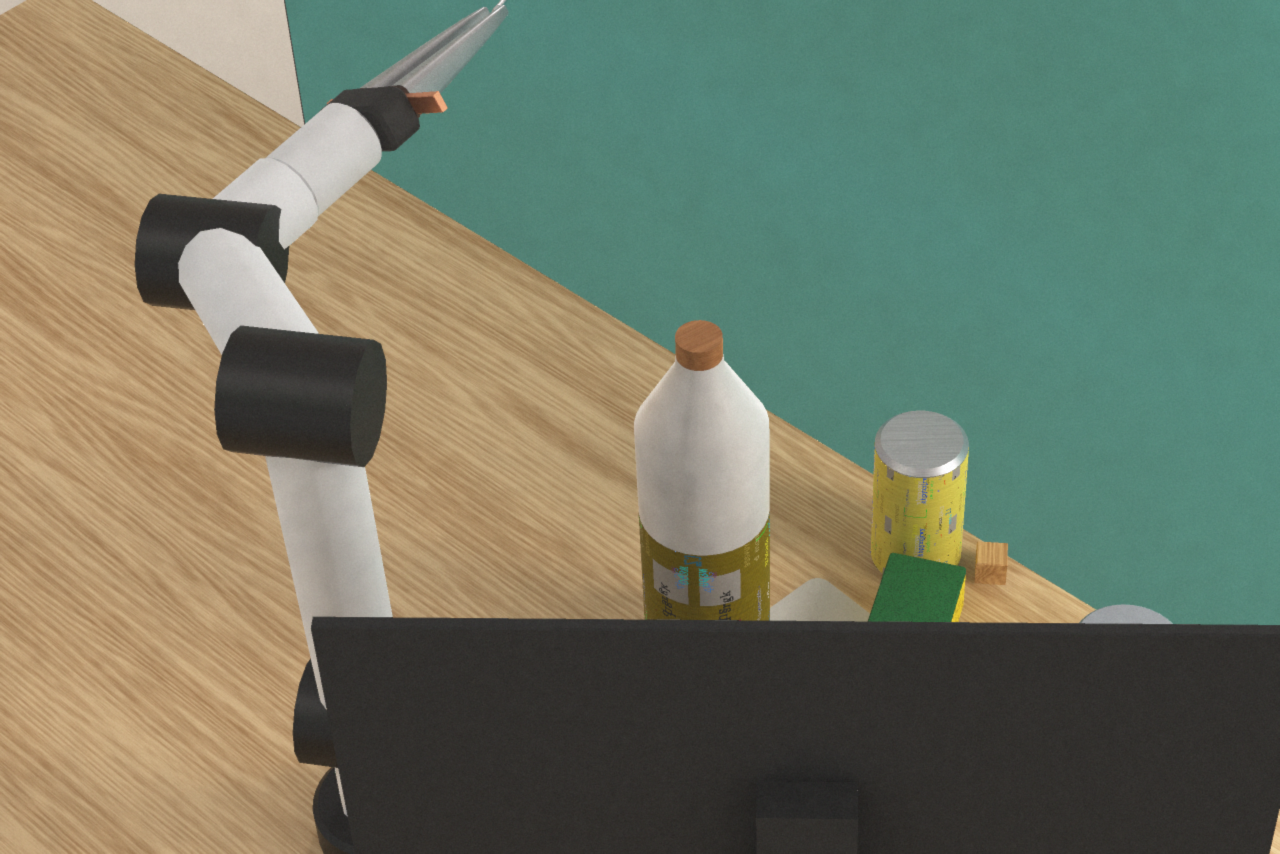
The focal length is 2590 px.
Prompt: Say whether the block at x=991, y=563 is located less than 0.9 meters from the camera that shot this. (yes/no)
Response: No.

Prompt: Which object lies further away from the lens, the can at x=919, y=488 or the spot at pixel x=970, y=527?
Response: The spot at pixel x=970, y=527.

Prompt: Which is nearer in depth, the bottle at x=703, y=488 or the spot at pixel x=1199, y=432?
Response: The bottle at x=703, y=488.

